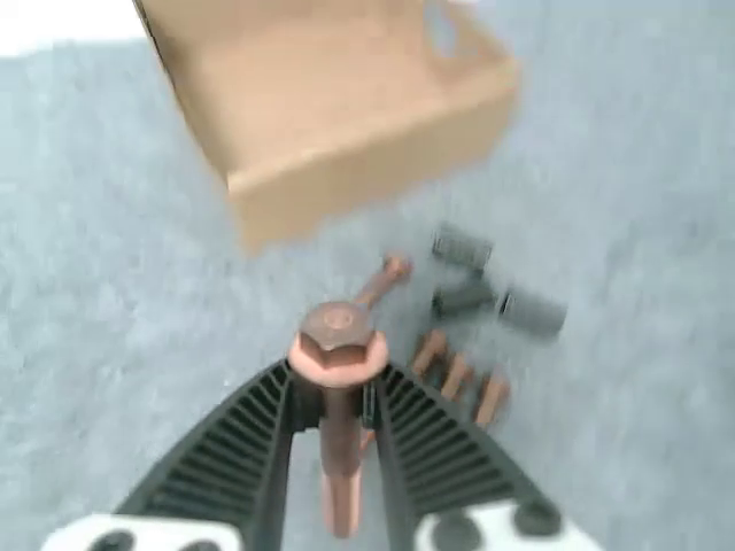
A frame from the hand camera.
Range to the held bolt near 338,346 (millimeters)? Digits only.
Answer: 108
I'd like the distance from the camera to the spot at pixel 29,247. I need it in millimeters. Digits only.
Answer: 320
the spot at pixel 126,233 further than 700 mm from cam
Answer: no
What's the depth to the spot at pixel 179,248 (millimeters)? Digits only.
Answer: 325
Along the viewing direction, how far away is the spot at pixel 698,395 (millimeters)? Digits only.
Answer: 298
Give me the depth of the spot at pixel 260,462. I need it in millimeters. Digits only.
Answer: 88
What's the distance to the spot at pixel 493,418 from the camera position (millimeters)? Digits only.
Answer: 284
